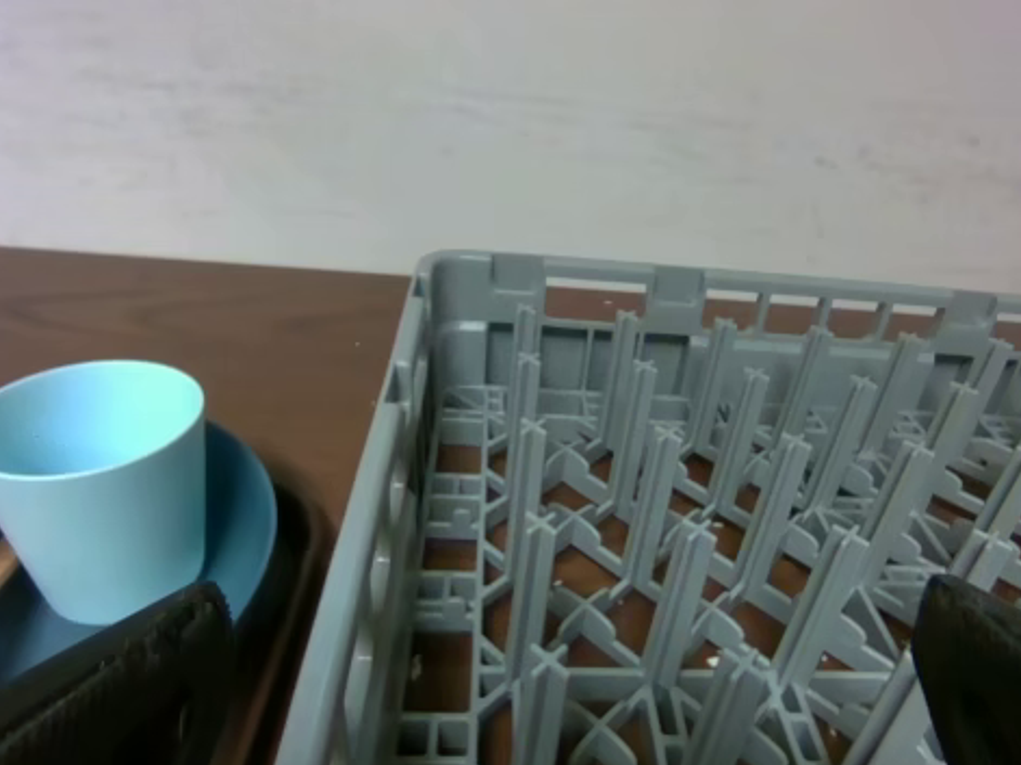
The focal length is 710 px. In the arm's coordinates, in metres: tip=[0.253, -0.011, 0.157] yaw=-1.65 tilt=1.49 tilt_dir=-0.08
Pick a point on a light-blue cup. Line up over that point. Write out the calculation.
Light-blue cup: pixel (79, 447)
Where the gripper would land: below the image
Offset right in the image ≈ -0.184 m
Offset up in the image ≈ 0.163 m
Image right, in the arm's axes = (cos(yaw), sin(yaw)) = (cos(-1.65), sin(-1.65)) = (-0.079, -0.997)
Image up, in the arm's axes = (-sin(yaw), cos(yaw)) = (0.997, -0.079)
Move = offset right · image right + offset up · image up = -0.184 · (-0.079, -0.997) + 0.163 · (0.997, -0.079) = (0.177, 0.171) m
Target = tip + move = (0.253, -0.011) + (0.177, 0.171) = (0.430, 0.160) m
Distance to move = √(0.177² + 0.171²) = 0.246 m
Lined up to begin with (within 0.02 m)? 0.246 ≥ 0.02, so no
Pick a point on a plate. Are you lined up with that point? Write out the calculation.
Plate: pixel (16, 633)
Where the gripper would land: below the image
Offset right in the image ≈ -0.194 m
Offset up in the image ≈ 0.117 m
Image right, in the arm's axes = (cos(yaw), sin(yaw)) = (cos(-1.65), sin(-1.65)) = (-0.079, -0.997)
Image up, in the arm's axes = (-sin(yaw), cos(yaw)) = (0.997, -0.079)
Move = offset right · image right + offset up · image up = -0.194 · (-0.079, -0.997) + 0.117 · (0.997, -0.079) = (0.132, 0.184) m
Target = tip + move = (0.253, -0.011) + (0.132, 0.184) = (0.385, 0.173) m
Distance to move = √(0.132² + 0.184²) = 0.226 m
Lined up (within 0.02 m)? 0.226 ≥ 0.02, so no
